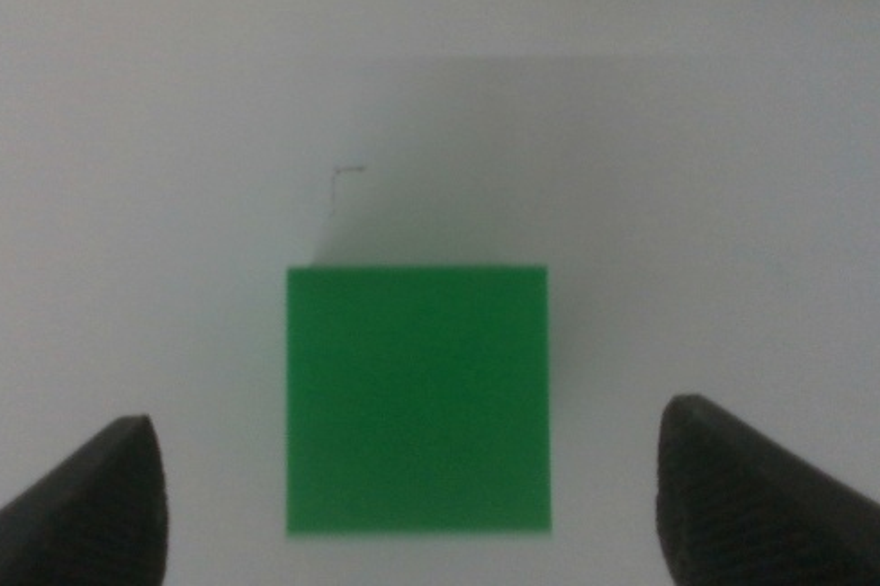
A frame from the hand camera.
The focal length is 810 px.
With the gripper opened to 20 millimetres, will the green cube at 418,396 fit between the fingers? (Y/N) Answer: N
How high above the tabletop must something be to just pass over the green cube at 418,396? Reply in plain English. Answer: Its top is 51 millimetres up.
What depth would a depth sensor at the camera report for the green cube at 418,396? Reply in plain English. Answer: The camera is 147 millimetres from the green cube at 418,396.
